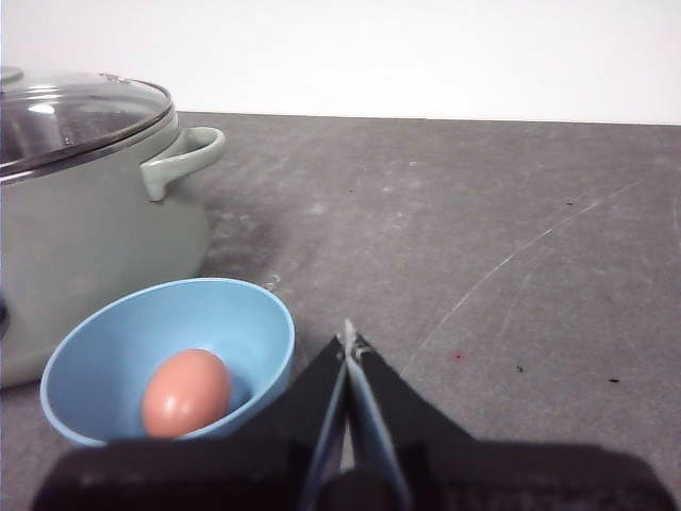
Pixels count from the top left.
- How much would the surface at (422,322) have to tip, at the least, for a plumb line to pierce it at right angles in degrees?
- 0°.
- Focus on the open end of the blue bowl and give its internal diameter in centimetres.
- 11.0 centimeters.
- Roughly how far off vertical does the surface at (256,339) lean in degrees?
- 23°.
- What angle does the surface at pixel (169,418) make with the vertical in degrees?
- 55°.
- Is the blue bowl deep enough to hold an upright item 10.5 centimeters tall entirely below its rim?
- No.
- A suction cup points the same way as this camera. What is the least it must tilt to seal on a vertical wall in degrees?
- 32°.
